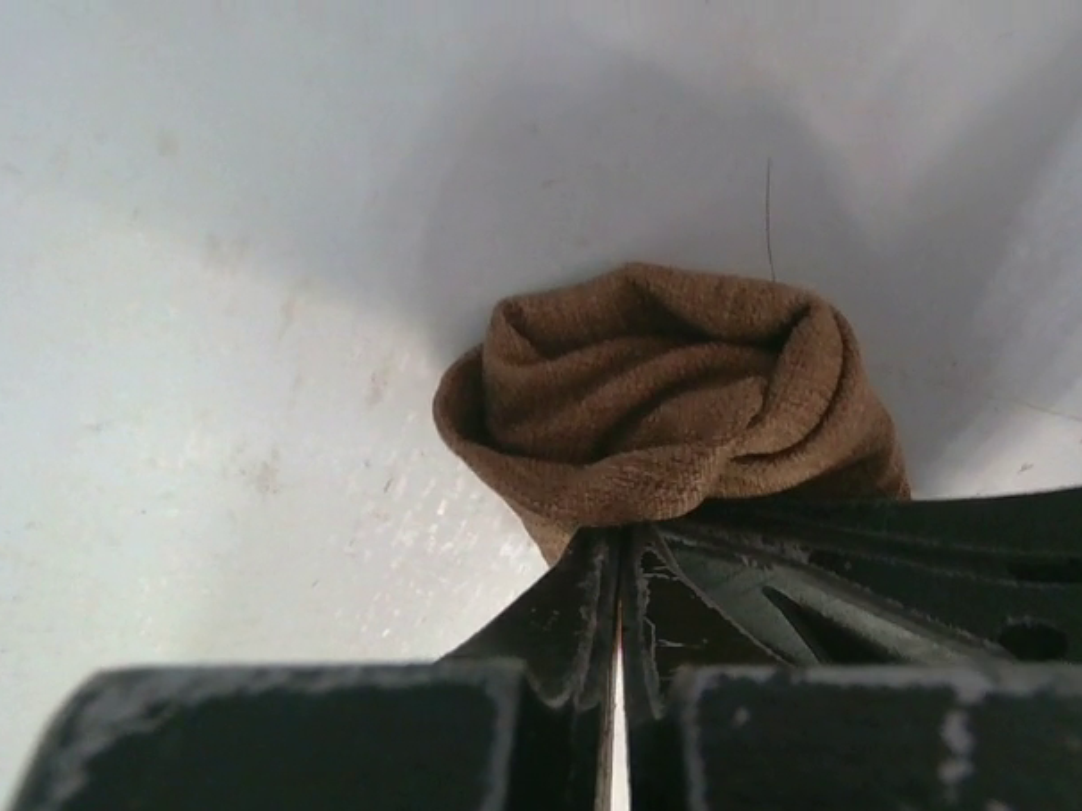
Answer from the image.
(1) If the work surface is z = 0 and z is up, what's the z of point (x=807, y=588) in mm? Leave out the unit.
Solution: 45
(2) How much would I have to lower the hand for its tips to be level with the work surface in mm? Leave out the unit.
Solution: 20
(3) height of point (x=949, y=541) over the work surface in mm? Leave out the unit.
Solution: 46
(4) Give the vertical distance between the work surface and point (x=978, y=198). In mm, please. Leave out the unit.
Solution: 0
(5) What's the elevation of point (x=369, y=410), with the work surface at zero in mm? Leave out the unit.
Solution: 0
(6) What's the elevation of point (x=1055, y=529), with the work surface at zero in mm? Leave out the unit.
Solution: 52
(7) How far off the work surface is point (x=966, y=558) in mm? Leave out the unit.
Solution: 50
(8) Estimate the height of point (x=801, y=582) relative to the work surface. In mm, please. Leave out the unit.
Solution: 44
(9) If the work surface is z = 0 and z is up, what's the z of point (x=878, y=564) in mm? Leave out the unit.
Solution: 46
